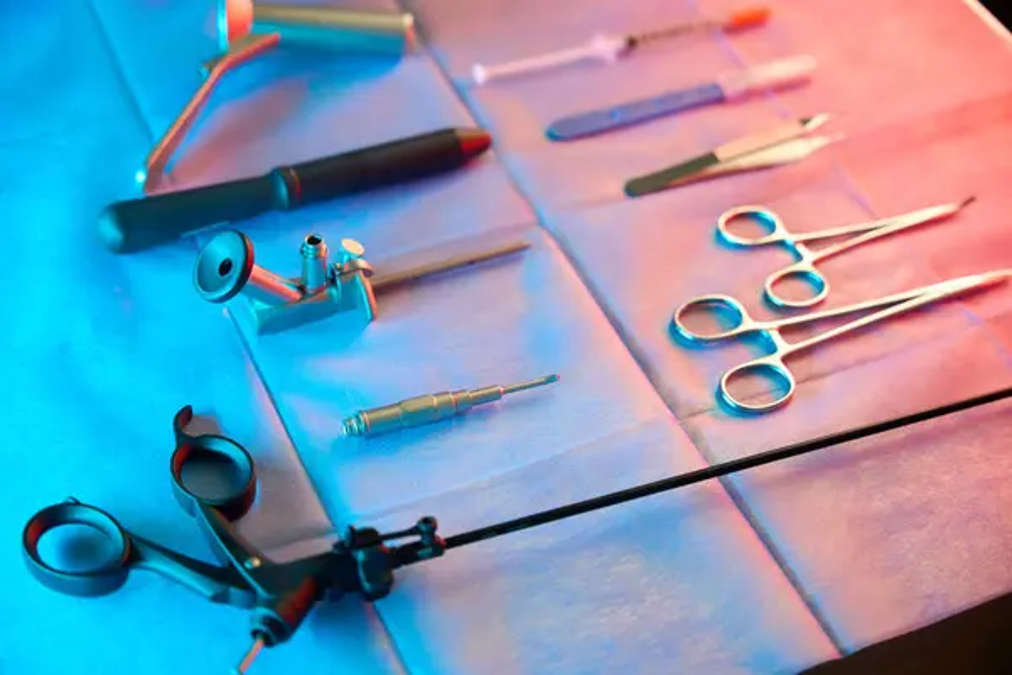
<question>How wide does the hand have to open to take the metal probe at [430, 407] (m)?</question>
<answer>0.012m</answer>
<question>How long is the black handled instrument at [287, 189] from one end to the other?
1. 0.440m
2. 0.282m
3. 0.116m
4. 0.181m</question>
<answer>4</answer>
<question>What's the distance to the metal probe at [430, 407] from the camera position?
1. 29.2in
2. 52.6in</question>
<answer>1</answer>
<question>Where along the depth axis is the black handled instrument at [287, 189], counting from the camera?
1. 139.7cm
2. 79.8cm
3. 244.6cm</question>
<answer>2</answer>
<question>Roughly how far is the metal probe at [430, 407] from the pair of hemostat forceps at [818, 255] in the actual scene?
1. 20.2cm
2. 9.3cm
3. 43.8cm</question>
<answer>1</answer>
